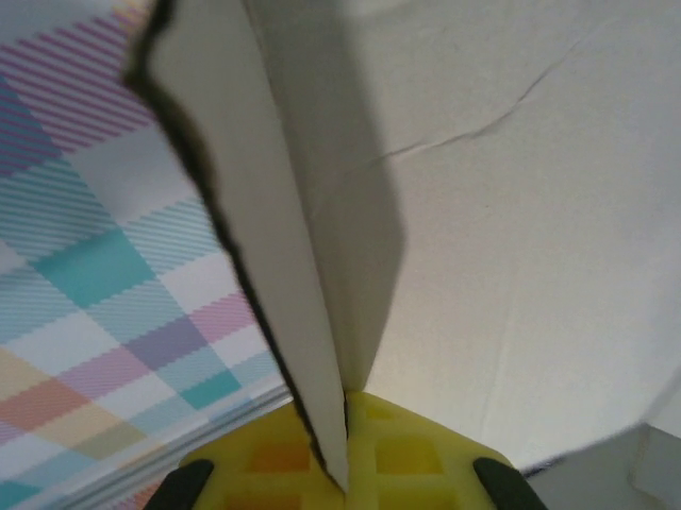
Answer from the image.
Q: Tell me the distance between the surface at (139, 334) and the surface at (46, 96). Report lengths in centimetres. A rough figure will do.
A: They're about 31 cm apart.
Q: Next: the surface at (169, 156) or the surface at (46, 96), which is closer to the camera?
A: Going with the surface at (46, 96).
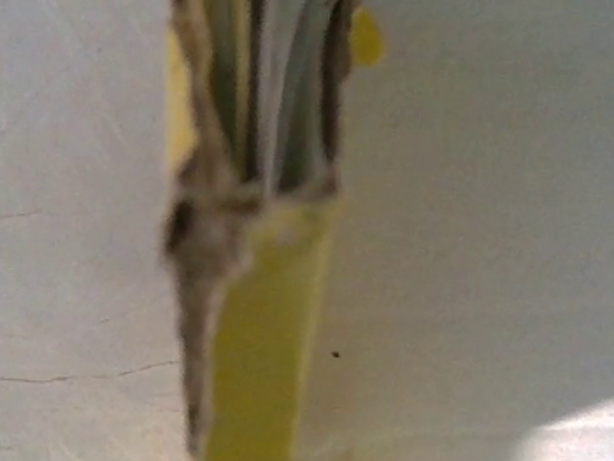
Q: Tell me the distance between the surface at (388, 326) and the surface at (460, 99). Report lengths in centimetres. A rough figure will do.
A: They're about 5 cm apart.
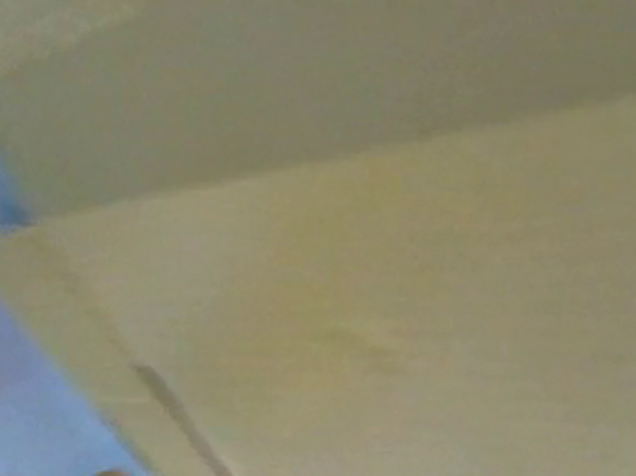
Q: Tell me the distance between the surface at (589, 28) and the surface at (315, 176). Report lengths in centimetres. A rough figure will do.
A: They're about 6 cm apart.
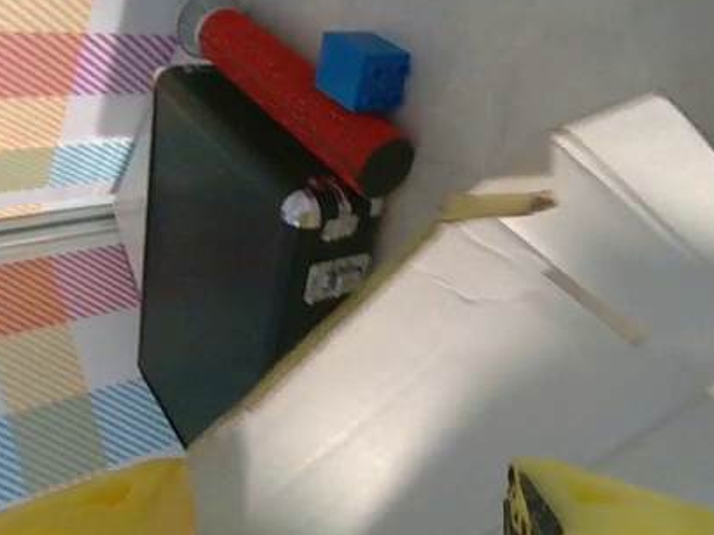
Q: Tell me the distance between the surface at (488, 51) and the surface at (230, 213). Report lengths in centimetres. A rough figure will do.
A: They're about 18 cm apart.
